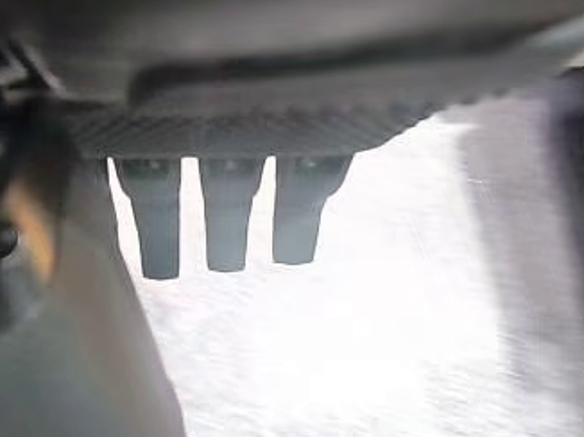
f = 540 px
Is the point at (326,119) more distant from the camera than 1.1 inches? Yes
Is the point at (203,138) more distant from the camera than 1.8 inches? Yes
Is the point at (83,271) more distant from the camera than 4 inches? No
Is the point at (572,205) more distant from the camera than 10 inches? Yes
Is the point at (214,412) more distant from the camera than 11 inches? Yes
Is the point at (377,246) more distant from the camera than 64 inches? No
